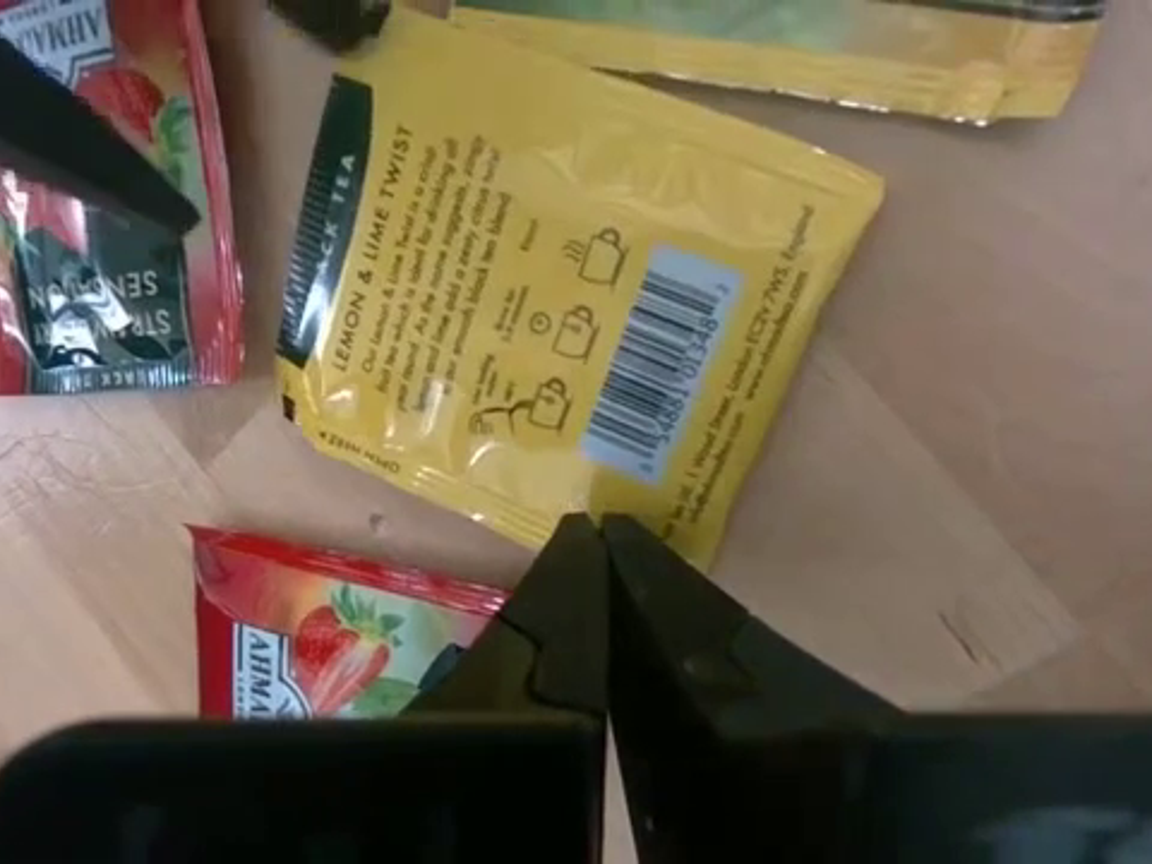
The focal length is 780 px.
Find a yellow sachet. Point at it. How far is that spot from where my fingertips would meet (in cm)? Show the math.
Where the fingertips would meet: at (605, 561), depth ~ 10.9 cm
Yellow sachet: at (572, 250), depth ~ 10.5 cm
Ahead = object depth - fingertip depth = 10.5 - 10.9 = -0.4 cm
Right of the fingertips ~ -0.5 cm
Down from the fingertips ~ -4.2 cm
Straight-line distance = sqrt(ahead**2 + right**2 + down**2) = sqrt((-0.4)**2 + (-0.5)**2 + (-4.2)**2) = 4.2 cm
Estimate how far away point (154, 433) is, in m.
0.144
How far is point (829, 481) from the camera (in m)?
0.104
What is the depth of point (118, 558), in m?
0.152
